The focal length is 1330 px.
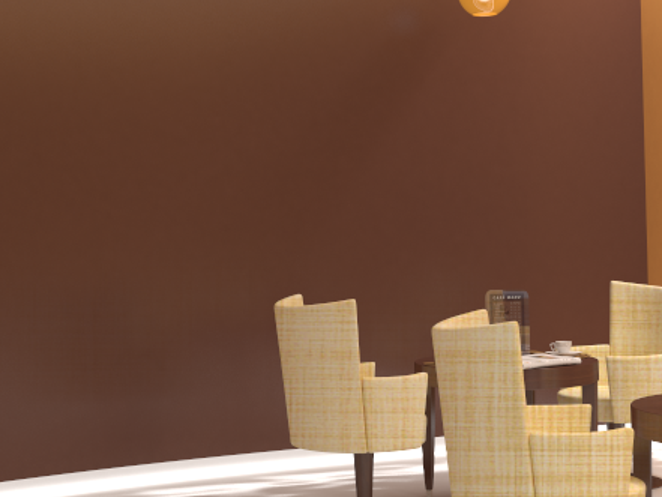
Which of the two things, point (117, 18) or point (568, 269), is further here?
point (568, 269)

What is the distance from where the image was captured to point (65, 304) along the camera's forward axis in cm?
687

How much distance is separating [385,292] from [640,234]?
5.66 ft

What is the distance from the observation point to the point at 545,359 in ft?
19.8

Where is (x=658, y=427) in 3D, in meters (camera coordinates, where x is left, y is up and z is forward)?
(-1.08, -0.59, 4.40)

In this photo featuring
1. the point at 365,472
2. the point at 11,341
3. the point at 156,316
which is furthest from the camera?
the point at 156,316

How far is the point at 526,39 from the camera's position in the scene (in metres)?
8.03

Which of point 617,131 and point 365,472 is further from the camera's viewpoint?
point 617,131

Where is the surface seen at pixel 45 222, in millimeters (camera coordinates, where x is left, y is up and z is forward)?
(1461, 132, 6817)

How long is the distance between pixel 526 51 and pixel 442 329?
4.11 metres

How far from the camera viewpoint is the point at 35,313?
678cm

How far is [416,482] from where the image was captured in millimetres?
6959

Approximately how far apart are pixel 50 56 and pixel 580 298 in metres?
3.49

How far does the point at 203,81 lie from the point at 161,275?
1086 mm

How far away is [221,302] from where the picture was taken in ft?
24.0

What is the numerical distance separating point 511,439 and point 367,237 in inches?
145

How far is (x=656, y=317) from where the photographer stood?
23.1 feet

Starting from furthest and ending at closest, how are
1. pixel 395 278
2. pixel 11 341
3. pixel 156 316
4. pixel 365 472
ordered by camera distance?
pixel 395 278
pixel 156 316
pixel 11 341
pixel 365 472

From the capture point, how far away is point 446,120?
7868 millimetres

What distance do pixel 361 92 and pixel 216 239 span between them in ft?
4.02

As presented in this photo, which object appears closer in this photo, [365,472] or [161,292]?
[365,472]

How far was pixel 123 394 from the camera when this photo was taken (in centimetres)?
705

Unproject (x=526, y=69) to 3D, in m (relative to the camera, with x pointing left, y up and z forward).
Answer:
(-1.18, 1.08, 8.04)
